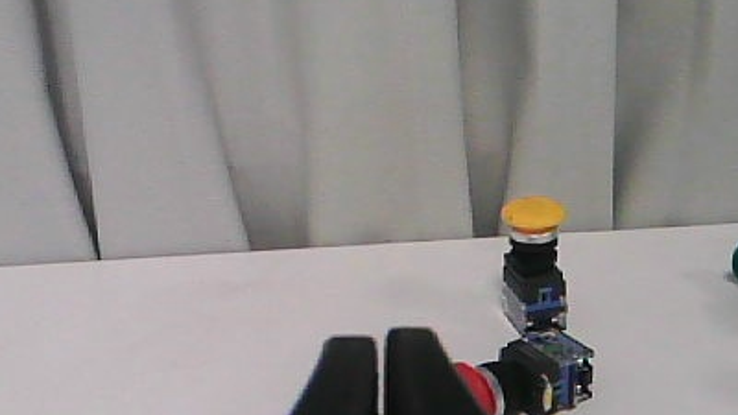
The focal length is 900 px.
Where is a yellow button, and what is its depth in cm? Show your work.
Pixel: (535, 214)
Edge pixels: (502, 214), (565, 214)
Apparent size = 565 - 502 = 63 px
Physical size ~ 3.6 cm
Distance = focal length * physical size / apparent size = 900 * 3.6 / 63 = 51.4 cm
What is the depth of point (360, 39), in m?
0.617
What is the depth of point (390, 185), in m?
0.664
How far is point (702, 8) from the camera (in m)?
0.607
